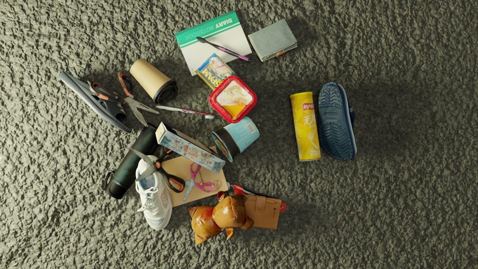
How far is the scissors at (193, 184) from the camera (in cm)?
106.8
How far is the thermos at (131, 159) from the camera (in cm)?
105.1
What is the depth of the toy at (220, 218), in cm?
103.5
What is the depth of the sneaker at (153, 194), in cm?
101.2
